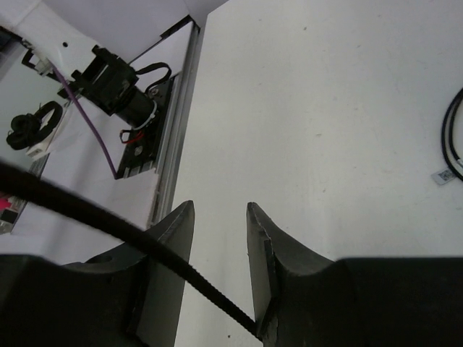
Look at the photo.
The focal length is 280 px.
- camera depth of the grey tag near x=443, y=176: 0.215 m
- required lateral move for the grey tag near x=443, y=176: Right
